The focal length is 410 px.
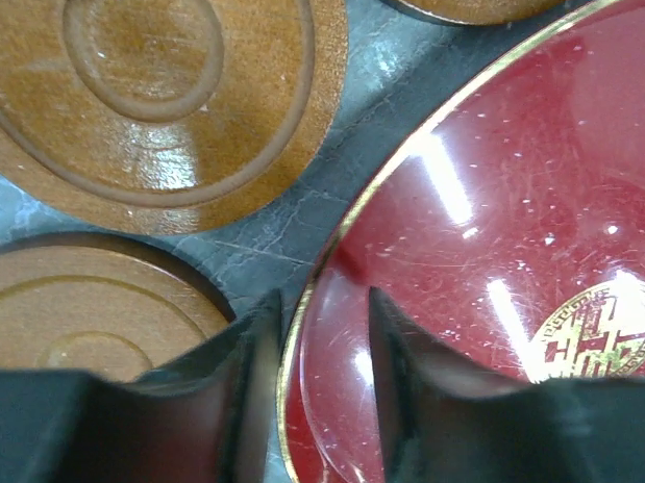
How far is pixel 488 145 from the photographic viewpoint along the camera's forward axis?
0.13 m

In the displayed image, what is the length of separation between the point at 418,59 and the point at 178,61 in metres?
0.07

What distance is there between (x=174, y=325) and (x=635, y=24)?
0.18 m

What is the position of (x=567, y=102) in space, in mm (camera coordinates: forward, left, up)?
(124, -76, 43)

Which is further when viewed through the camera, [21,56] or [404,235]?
[404,235]

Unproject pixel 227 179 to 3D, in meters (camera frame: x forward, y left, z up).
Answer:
(0.126, 0.029, 0.019)

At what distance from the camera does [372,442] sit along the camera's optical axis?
0.18m

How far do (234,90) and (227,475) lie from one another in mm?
96

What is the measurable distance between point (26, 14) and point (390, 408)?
12.9cm

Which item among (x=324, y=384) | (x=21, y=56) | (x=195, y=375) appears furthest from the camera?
(x=324, y=384)

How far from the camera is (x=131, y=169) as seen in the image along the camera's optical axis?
121mm

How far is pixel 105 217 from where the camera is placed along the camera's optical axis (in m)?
0.12

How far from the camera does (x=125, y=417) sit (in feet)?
0.14

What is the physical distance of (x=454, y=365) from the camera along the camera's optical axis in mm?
77

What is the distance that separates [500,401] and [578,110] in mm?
122

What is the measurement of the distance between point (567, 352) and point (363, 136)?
0.12 metres

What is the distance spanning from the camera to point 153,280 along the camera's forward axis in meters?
0.14

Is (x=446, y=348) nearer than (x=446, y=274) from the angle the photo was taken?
Yes

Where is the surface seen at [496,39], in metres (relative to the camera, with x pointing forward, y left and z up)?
(0.129, -0.056, 0.065)

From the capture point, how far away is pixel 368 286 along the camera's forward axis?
0.14 meters

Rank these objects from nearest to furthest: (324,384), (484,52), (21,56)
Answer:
1. (21,56)
2. (484,52)
3. (324,384)

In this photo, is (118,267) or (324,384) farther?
(324,384)

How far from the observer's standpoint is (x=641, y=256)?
15.2cm
